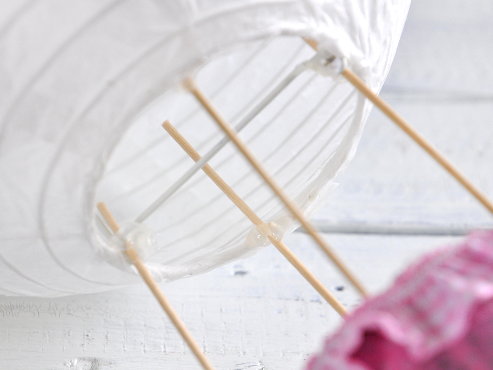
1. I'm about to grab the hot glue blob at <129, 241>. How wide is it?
1.3 cm
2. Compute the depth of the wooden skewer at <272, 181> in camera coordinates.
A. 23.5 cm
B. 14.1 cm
A
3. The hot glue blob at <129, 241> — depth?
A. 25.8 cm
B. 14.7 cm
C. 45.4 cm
A
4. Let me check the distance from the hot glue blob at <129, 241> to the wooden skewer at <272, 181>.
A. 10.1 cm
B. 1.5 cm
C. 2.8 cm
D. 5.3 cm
D
